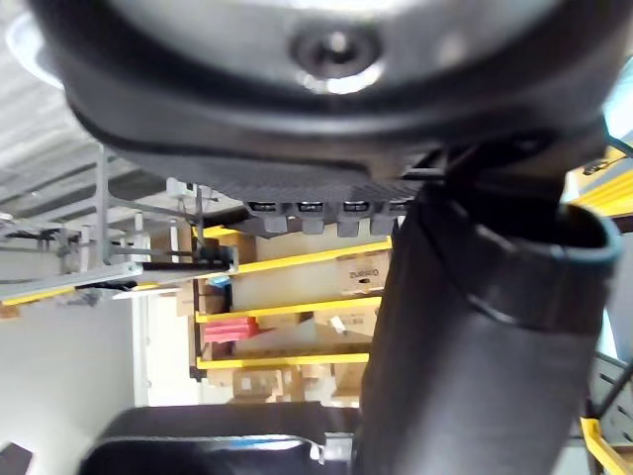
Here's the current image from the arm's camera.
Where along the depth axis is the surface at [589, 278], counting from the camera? 3.9 cm
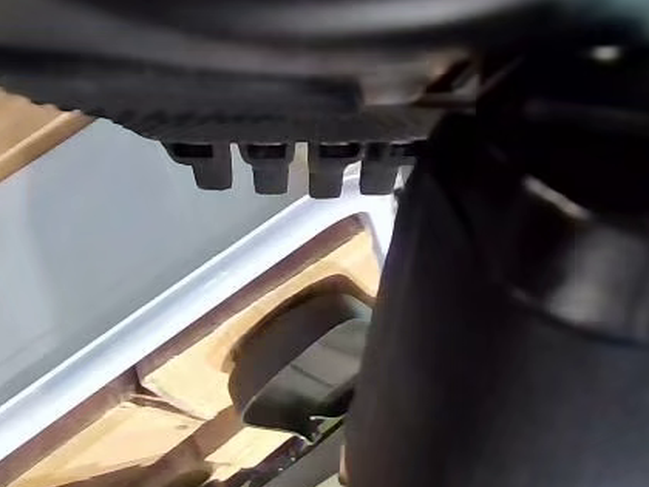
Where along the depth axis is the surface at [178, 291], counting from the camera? 33.8 cm
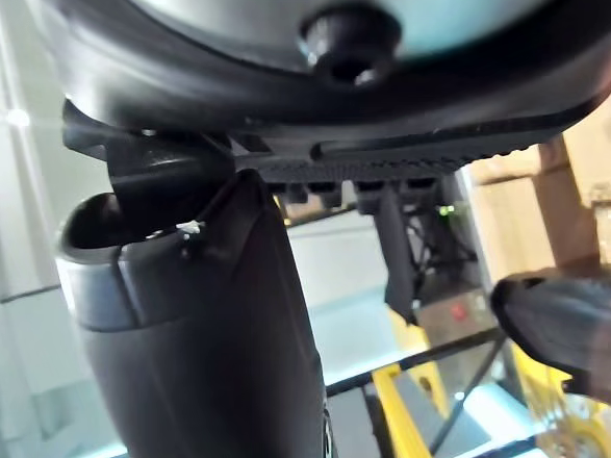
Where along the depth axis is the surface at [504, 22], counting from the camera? 5.3 cm
